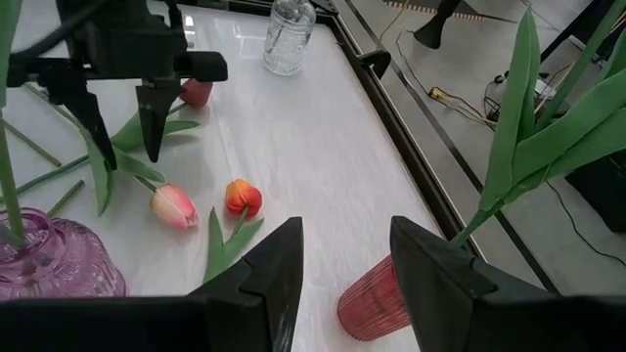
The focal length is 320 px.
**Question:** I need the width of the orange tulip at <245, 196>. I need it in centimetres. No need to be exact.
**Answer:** 3 centimetres

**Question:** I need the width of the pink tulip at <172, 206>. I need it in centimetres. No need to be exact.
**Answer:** 4 centimetres

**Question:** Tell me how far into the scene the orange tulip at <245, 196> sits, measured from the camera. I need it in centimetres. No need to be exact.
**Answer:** 31 centimetres

